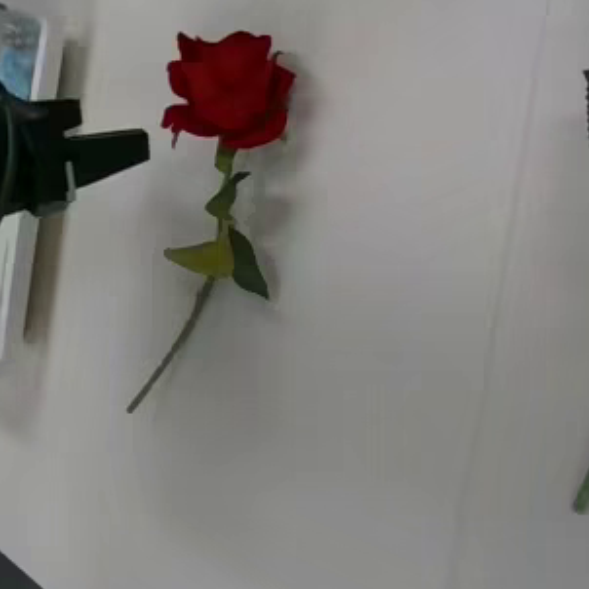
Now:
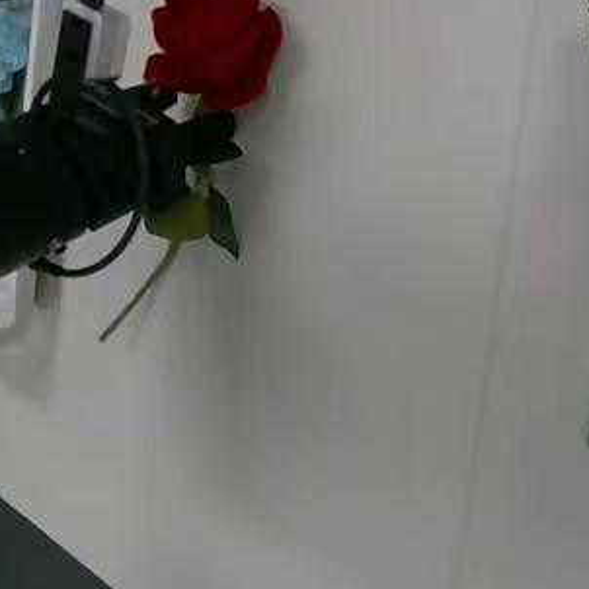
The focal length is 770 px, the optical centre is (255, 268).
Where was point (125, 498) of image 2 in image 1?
[108, 539]
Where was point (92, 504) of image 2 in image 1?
[73, 543]
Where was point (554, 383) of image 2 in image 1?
[541, 448]
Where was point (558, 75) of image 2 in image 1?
[553, 152]
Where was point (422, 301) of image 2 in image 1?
[414, 361]
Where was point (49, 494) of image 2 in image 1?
[29, 531]
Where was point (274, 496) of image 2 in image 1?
[259, 545]
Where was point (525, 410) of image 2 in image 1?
[512, 473]
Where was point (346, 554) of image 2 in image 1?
out of view
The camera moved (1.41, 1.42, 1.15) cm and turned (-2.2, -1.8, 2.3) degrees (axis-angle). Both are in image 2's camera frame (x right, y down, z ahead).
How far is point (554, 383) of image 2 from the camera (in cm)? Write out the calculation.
In image 1: (541, 448)
Lens distortion: small
With the camera's turn undone = (541, 448) rotated by (2.2, 1.8, -2.3) degrees = (573, 407)
Parallax in y = 407 − 383 = 24 px
Pixels from centre = 407 − 268 = 139 px
Depth = (focal length × move down − pixels from centre × move ahead) ÷ parallax = (770 × 1.42 − 139 × 1.15) ÷ 24 = (1093.4 − 159.85) ÷ 24 = 933.55 ÷ 24 = 38.9 cm
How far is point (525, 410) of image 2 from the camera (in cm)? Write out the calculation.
In image 1: (512, 473)
Lens distortion: small
With the camera's turn undone = (512, 473) rotated by (2.2, 1.8, -2.3) degrees = (544, 433)
Parallax in y = 433 − 410 = 23 px
Pixels from centre = 433 − 268 = 165 px
Depth = (focal length × move down − pixels from centre × move ahead) ÷ parallax = (770 × 1.42 − 165 × 1.15) ÷ 23 = (1093.4 − 189.75) ÷ 23 = 903.65 ÷ 23 = 39.3 cm
